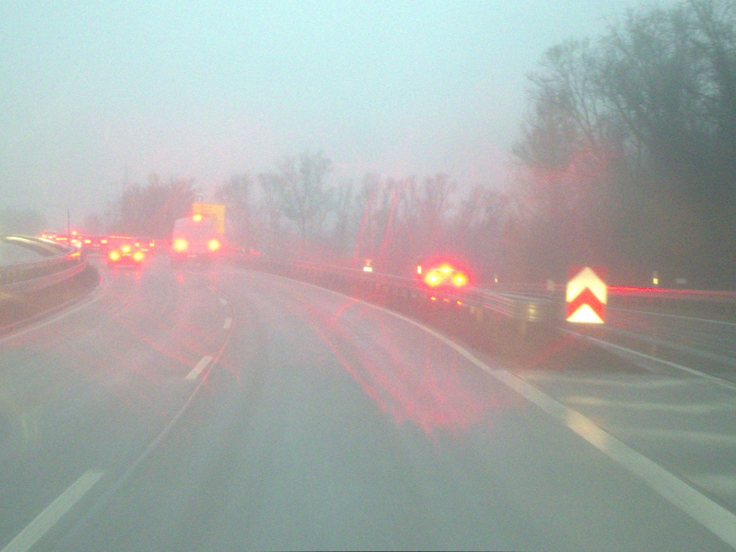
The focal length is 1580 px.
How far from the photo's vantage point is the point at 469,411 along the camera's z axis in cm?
2116

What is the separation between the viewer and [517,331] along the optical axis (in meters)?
21.1

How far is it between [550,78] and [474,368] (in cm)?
398

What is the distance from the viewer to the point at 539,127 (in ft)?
69.1

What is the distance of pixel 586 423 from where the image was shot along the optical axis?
2106 centimetres

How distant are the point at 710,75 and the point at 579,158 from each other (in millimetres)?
2010

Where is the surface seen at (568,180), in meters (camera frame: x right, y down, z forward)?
(2.68, -1.28, 21.07)

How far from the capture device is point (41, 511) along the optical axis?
927 centimetres

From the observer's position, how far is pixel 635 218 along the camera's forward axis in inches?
827

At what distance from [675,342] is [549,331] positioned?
5.47 ft

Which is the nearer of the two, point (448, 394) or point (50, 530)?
point (50, 530)

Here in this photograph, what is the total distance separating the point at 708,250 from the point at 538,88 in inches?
122

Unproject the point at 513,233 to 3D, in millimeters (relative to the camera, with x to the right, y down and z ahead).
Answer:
(1952, -567, 21166)

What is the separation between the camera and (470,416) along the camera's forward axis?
69.4ft

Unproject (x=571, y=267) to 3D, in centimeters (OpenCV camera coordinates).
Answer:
(273, -11, 2110)

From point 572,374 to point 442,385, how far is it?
173 cm

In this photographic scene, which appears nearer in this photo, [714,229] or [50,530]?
[50,530]

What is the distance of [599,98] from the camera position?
20.9 meters

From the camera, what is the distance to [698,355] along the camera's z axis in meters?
20.8

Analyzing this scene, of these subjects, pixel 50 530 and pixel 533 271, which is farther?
pixel 533 271

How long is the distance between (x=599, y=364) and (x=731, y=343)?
5.76ft
